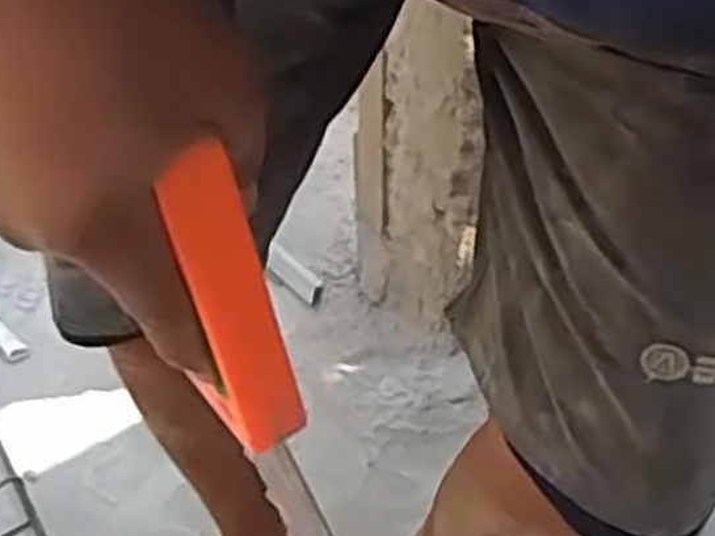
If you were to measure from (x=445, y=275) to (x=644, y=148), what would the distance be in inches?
28.37

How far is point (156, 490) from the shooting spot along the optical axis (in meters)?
1.106

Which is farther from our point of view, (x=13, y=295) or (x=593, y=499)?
(x=13, y=295)

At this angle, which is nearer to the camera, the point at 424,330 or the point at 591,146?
the point at 591,146

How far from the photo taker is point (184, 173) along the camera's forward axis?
0.273 m

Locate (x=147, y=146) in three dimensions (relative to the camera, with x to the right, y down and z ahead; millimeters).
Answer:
(-52, -30, 256)

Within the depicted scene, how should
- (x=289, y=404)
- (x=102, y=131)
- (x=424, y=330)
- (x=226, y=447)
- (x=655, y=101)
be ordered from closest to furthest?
(x=102, y=131) < (x=289, y=404) < (x=655, y=101) < (x=226, y=447) < (x=424, y=330)

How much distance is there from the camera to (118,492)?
111.8 cm

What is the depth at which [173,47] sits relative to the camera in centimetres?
25.7

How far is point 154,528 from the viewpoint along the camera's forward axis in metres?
1.062

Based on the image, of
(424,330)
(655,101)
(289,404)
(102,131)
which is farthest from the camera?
(424,330)

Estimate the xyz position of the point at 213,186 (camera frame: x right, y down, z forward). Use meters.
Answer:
(-0.039, -0.022, 0.279)

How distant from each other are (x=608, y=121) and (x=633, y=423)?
139 mm

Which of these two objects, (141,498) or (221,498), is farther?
(141,498)

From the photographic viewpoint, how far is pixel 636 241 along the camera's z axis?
463mm

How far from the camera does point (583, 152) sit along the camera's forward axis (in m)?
0.476

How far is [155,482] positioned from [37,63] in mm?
920

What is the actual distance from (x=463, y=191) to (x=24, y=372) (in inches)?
23.47

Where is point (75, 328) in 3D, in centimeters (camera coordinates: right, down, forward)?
(-16.8, 3.6, 60.7)

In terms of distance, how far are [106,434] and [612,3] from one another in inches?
41.52

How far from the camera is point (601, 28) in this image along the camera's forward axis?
24.2 cm

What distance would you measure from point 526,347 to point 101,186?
0.306 m

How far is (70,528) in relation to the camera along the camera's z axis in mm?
1080
